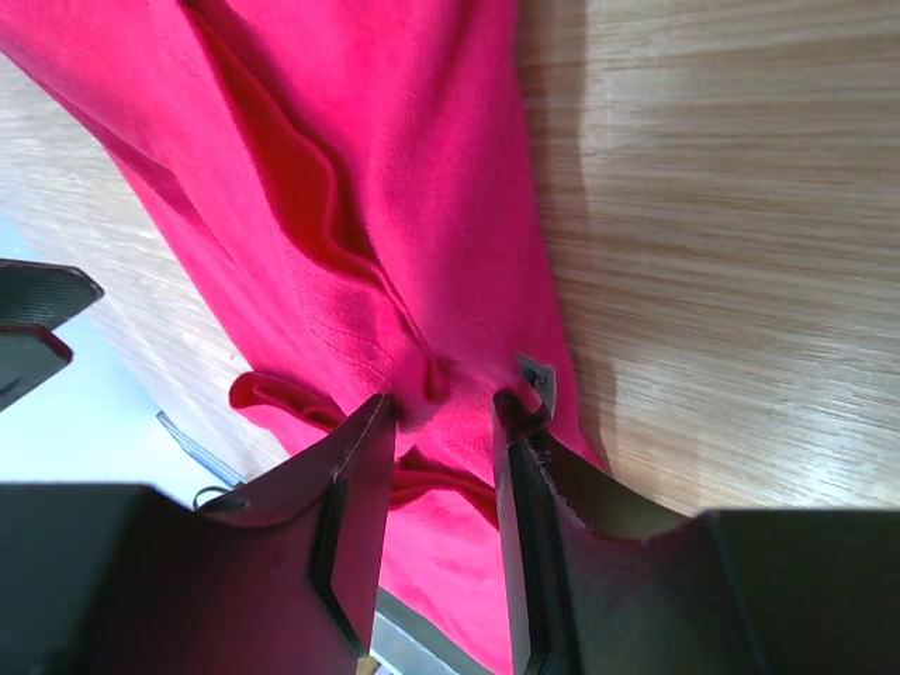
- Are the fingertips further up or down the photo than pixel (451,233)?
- Down.
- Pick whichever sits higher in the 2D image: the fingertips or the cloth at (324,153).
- The cloth at (324,153).
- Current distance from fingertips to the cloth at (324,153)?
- 7.0 cm.
